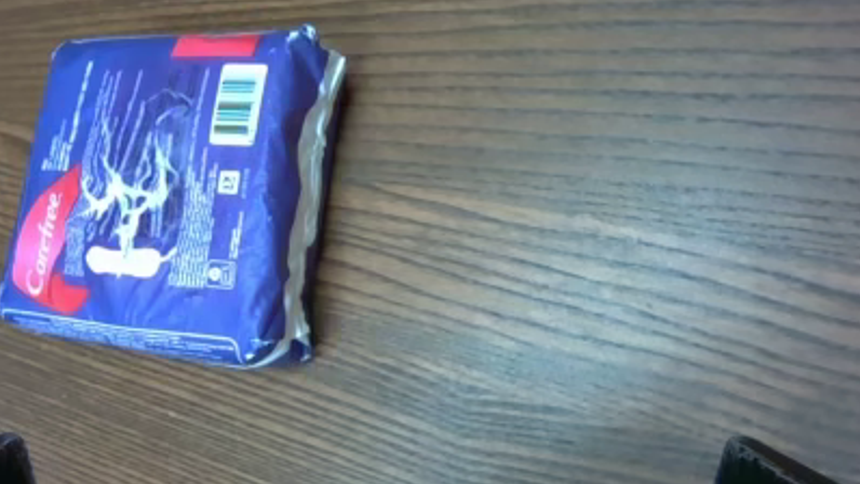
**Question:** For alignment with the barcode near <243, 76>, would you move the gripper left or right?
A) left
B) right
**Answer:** A

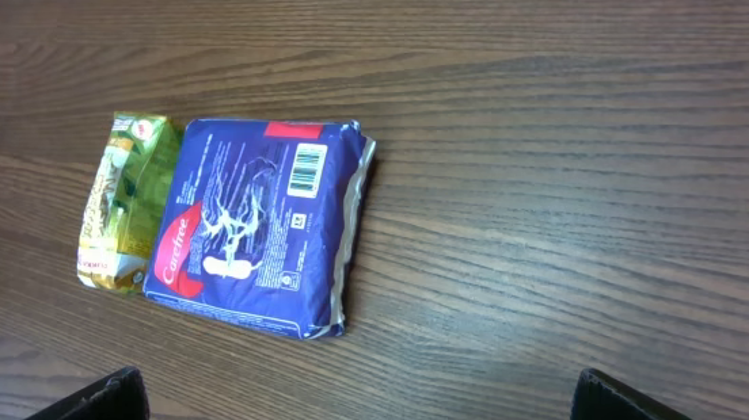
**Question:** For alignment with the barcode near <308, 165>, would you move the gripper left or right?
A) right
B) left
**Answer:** B

